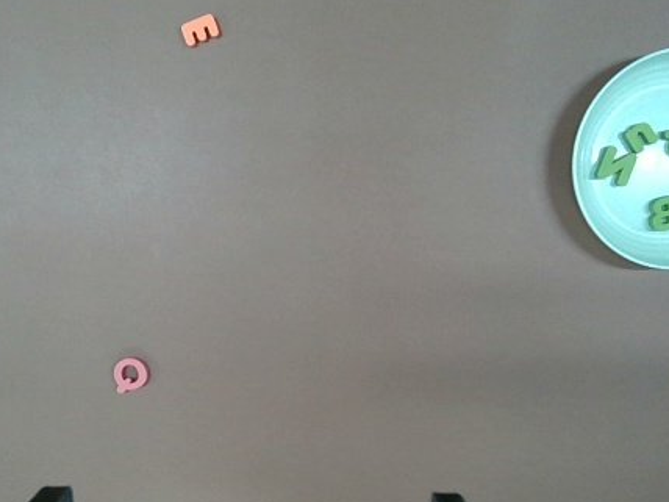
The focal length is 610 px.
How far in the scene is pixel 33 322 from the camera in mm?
577

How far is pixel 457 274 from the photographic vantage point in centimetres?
59.5

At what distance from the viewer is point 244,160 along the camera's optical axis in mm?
578

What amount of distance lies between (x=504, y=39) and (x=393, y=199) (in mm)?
177

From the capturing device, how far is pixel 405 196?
1.928 ft

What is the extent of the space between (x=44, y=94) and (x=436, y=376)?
1.526 ft

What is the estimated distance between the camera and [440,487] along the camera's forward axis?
0.609 meters

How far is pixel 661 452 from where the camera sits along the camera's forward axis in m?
0.618

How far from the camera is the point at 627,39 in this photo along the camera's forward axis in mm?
589

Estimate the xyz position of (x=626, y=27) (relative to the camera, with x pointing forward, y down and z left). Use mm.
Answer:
(588, -204, -266)

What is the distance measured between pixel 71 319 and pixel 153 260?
103 mm

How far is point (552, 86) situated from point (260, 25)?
27.7 cm

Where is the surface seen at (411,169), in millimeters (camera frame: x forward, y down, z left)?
(586, -76, -72)

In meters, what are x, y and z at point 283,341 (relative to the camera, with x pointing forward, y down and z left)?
(0.591, 0.090, 0.050)

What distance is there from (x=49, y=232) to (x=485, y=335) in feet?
1.435

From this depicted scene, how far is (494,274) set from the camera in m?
0.597

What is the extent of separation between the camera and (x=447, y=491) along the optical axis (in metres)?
0.610

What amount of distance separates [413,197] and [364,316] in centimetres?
12.3
